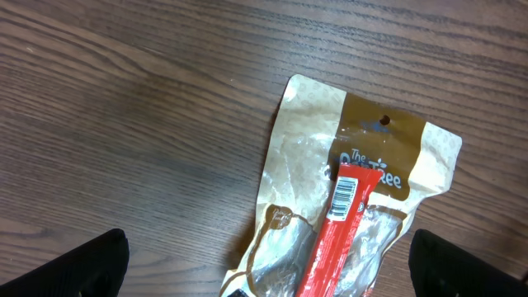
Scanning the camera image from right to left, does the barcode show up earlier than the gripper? Yes
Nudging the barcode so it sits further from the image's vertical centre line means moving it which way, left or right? Right
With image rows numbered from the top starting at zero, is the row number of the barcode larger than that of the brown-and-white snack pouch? Yes
